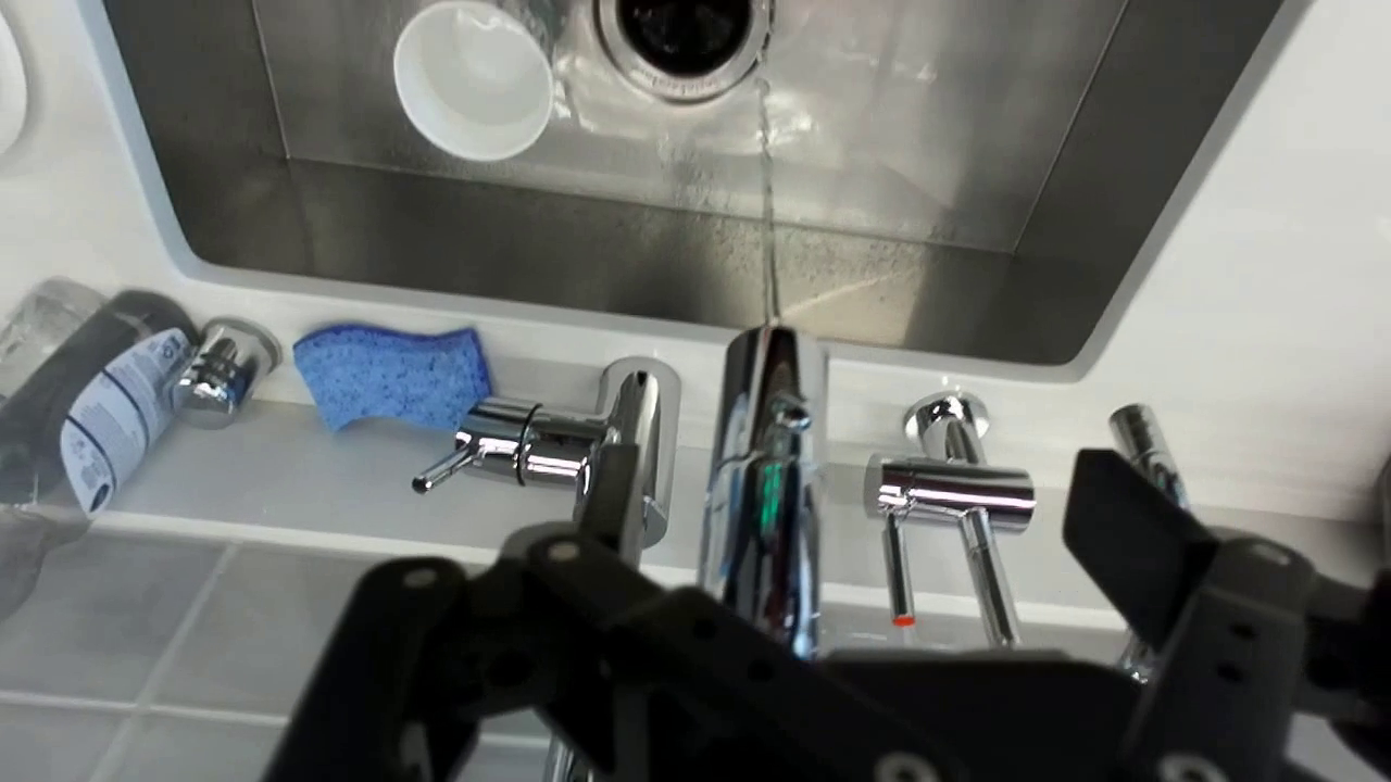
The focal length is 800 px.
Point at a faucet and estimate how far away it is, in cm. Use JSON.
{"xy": [968, 495], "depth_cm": 46.3}
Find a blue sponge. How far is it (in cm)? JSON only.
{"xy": [378, 373], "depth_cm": 48.2}
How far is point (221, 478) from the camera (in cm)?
47.3
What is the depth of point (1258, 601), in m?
0.100
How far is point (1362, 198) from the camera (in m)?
0.414
